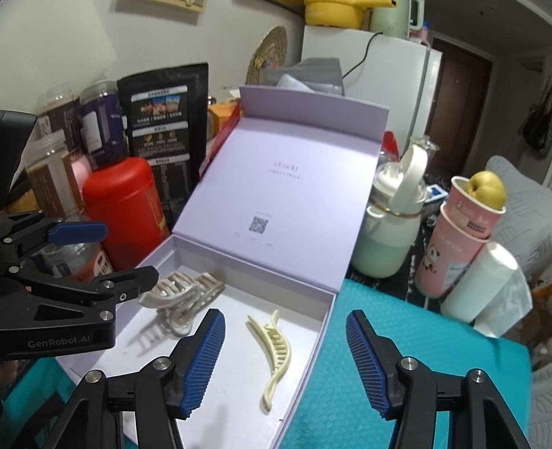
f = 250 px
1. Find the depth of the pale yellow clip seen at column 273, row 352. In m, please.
Roughly 0.227 m.
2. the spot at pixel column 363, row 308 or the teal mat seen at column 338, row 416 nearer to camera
The teal mat seen at column 338, row 416.
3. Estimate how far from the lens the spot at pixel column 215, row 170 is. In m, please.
Roughly 0.341 m.
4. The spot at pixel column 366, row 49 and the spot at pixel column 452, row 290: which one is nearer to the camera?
The spot at pixel column 452, row 290.
